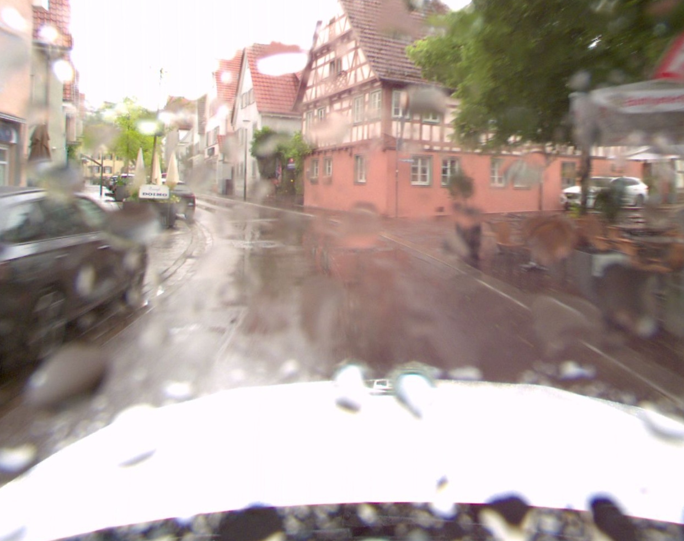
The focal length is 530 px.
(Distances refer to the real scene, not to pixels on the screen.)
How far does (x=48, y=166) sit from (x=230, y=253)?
934cm

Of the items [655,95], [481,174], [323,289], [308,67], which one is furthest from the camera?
[308,67]

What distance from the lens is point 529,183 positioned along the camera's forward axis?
24351 millimetres

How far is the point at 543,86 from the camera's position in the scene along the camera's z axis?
34.9ft

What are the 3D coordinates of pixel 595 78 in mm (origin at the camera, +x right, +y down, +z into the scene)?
(6230, -4596, 12129)

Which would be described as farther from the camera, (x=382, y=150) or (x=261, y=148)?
(x=261, y=148)

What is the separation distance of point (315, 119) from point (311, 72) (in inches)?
96.6

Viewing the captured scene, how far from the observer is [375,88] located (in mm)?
21189

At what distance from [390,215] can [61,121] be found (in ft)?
45.3

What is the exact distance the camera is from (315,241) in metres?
28.4

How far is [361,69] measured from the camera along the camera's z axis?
21877mm

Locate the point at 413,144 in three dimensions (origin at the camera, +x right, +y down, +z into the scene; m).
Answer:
(3.01, -5.13, 21.45)

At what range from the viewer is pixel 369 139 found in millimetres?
21811

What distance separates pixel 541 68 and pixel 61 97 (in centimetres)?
1982

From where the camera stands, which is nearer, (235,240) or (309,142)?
(235,240)

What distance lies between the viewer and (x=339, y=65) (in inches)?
943

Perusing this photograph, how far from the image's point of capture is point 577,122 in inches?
276

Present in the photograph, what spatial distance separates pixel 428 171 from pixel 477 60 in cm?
1214

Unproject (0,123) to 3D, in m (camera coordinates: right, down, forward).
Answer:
(-8.46, -3.65, 13.53)

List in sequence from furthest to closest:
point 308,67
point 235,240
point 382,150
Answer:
point 308,67, point 382,150, point 235,240

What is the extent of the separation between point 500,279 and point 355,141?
16120 mm

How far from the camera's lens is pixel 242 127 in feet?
129

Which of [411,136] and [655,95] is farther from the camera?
[411,136]
